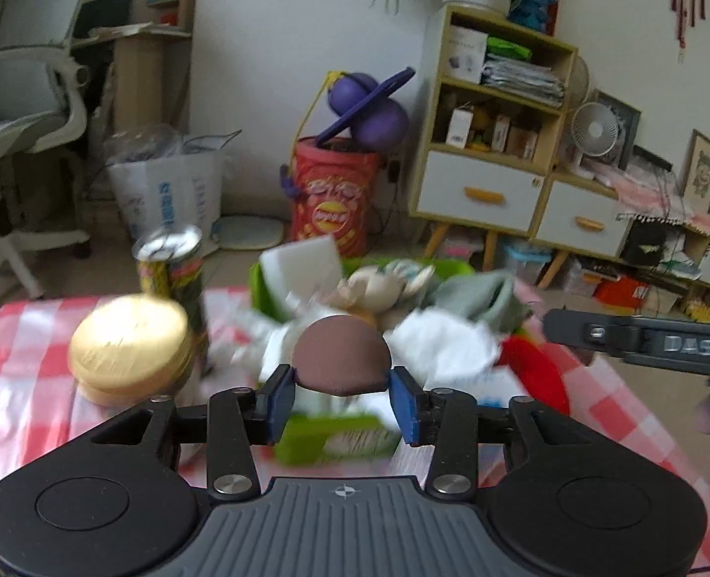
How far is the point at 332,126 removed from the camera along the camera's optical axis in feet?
2.984

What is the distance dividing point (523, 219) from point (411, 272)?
0.825 meters

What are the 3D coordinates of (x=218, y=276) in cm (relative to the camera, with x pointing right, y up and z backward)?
(-39.0, 3.6, -100.7)

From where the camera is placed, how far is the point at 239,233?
119.0cm

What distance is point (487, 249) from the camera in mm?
1120

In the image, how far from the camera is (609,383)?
0.368m

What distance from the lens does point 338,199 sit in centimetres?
103.8

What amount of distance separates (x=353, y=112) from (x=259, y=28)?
1.661ft

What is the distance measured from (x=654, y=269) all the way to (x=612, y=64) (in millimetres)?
787

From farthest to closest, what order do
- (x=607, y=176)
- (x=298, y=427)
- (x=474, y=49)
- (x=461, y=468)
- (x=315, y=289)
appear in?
(x=607, y=176) > (x=474, y=49) > (x=315, y=289) > (x=298, y=427) > (x=461, y=468)

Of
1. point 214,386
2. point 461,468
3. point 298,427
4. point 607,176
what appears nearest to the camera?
point 461,468

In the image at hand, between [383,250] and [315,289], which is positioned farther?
[383,250]

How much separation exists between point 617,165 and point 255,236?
4.598ft

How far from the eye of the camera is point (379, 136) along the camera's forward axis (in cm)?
94.8

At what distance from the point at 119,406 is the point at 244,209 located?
121.8 centimetres

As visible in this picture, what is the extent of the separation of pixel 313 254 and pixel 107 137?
0.983 m

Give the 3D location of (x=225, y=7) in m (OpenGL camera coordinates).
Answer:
(-0.424, 0.938, -0.913)

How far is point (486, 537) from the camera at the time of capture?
4.5cm

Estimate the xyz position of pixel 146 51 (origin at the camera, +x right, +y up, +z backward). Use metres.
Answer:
(-0.674, 0.776, -0.883)

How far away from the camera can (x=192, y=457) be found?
0.786ft

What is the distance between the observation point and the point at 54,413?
0.762 feet

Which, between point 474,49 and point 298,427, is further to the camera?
point 474,49

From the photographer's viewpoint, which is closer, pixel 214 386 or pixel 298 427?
pixel 298 427
